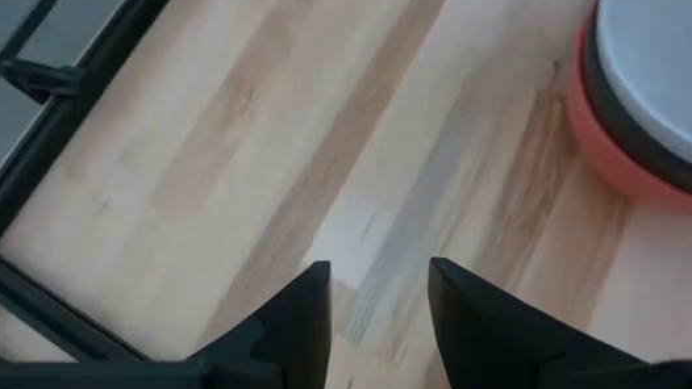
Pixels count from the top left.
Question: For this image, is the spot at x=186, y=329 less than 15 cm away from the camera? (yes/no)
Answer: No.

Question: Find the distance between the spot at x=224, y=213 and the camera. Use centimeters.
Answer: 30.8 cm from the camera.

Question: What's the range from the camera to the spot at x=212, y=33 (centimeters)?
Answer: Maybe 36.0 cm.

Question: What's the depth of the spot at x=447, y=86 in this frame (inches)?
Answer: Close to 12.4 in.

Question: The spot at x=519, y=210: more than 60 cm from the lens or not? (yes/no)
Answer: No.

